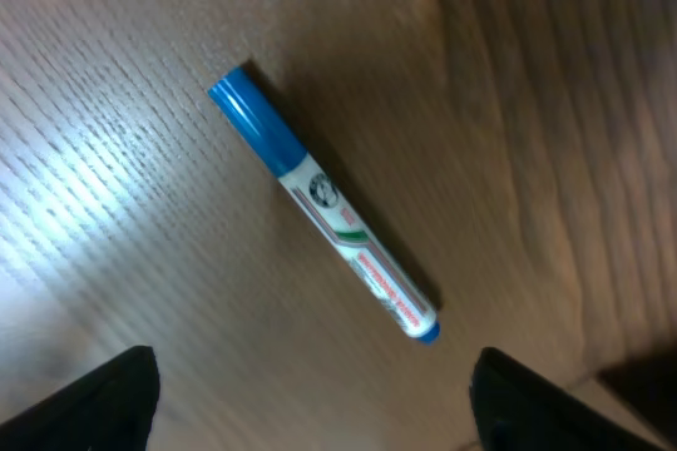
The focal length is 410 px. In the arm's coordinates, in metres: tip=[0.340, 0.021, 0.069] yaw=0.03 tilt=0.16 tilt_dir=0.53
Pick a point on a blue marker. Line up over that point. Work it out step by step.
Blue marker: at (237, 95)
Where the gripper would land: (281, 237)
Offset right in the picture ≈ -0.015 m
Offset up in the picture ≈ 0.056 m
Picture right, in the arm's axes = (cos(yaw), sin(yaw)) = (cos(0.03), sin(0.03)) = (1.000, 0.030)
Picture up, in the arm's axes = (-sin(yaw), cos(yaw)) = (-0.030, 1.000)
Move = offset right · picture right + offset up · picture up = -0.015 · (1.000, 0.030) + 0.056 · (-0.030, 1.000) = (-0.017, 0.056) m
New position = tip + move = (0.340, 0.021) + (-0.017, 0.056) = (0.323, 0.077) m
Distance to move = √((-0.017)² + 0.056²) = 0.059 m
Already lined up (within 0.02 m)? 0.059 ≥ 0.02, so no
